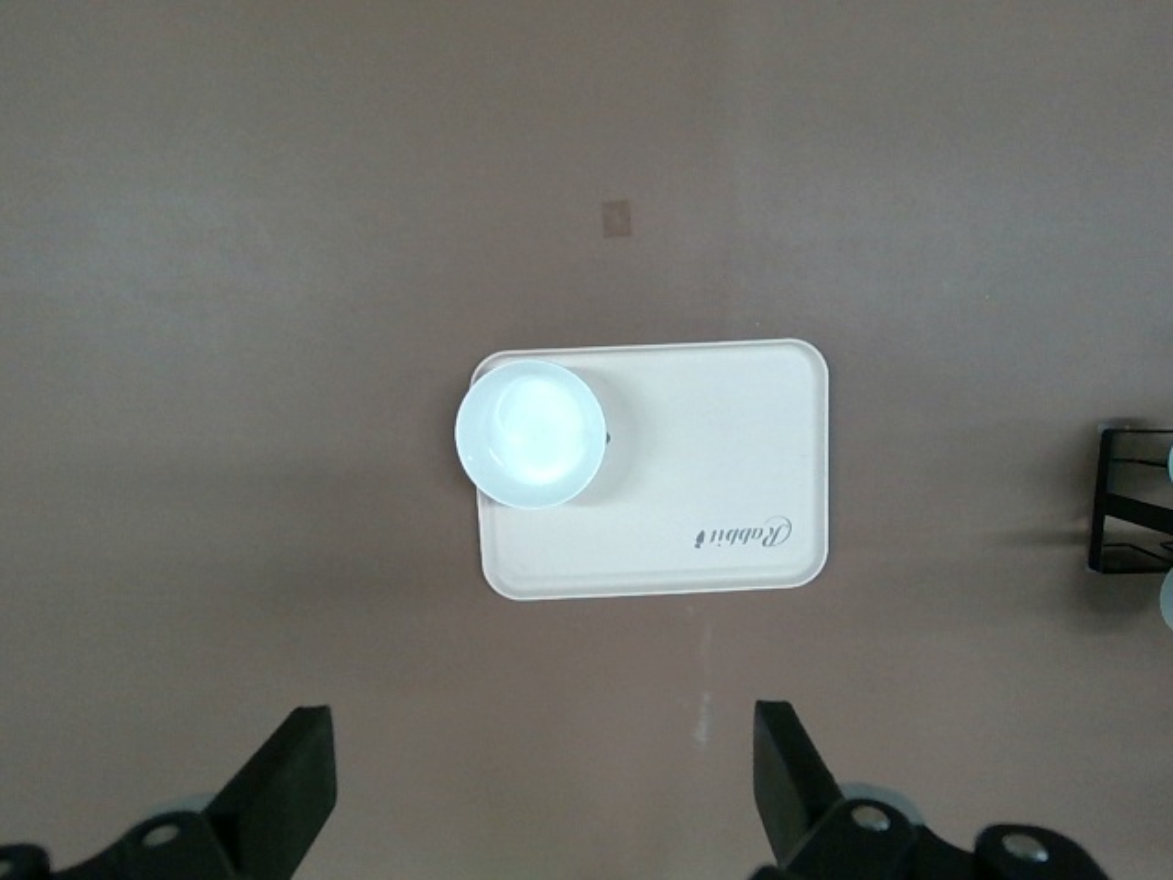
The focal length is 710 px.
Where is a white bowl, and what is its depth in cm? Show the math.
Pixel: (532, 426)
Opposite edges: (457, 434), (605, 434)
Size in the image = 605 - 457 = 148 px
Actual size ≈ 12.0 cm
Depth = focal length · actual size / size in the image = 710 · 12.0 / 148 = 57.6 cm
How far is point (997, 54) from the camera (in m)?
0.575
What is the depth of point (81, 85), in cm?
57.2
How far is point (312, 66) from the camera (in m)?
0.571
